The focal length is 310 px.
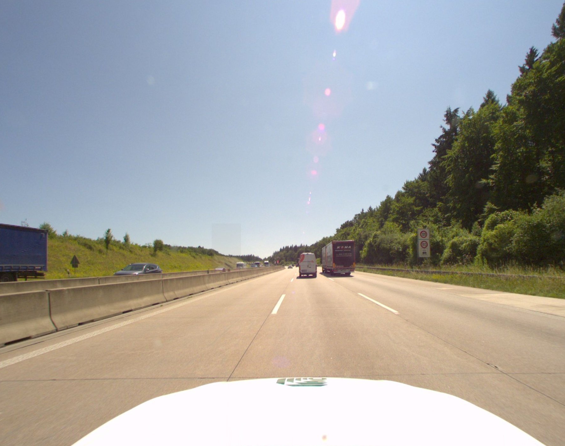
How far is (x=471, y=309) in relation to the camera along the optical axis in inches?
358

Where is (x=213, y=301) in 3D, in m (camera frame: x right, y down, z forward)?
(-2.98, 3.40, 13.27)

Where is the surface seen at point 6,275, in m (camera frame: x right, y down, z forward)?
(-13.78, 2.67, 15.91)

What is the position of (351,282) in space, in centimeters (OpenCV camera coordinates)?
(546, 465, 2355)

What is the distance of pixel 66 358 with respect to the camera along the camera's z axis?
519 cm

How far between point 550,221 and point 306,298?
50.0 feet

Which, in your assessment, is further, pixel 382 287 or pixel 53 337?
pixel 382 287

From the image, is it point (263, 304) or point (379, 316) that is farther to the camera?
point (263, 304)

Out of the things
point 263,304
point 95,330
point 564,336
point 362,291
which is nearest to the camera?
point 564,336

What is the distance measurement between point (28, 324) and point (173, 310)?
14.0ft

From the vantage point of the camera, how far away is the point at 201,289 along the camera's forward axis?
59.7 ft

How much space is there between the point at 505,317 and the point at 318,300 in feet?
21.3

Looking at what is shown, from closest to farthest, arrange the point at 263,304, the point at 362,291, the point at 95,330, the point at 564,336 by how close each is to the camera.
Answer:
the point at 564,336 < the point at 95,330 < the point at 263,304 < the point at 362,291

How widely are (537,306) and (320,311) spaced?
23.0ft

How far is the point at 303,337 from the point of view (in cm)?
614

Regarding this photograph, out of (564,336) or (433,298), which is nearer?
(564,336)

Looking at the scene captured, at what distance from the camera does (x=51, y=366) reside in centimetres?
476

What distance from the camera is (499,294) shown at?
12699 millimetres

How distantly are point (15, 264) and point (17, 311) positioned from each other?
59.6ft

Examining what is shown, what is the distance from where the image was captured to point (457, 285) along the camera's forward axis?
17983 mm

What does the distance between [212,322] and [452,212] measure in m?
55.5

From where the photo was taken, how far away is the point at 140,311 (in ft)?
35.9

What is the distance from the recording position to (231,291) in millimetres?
18647
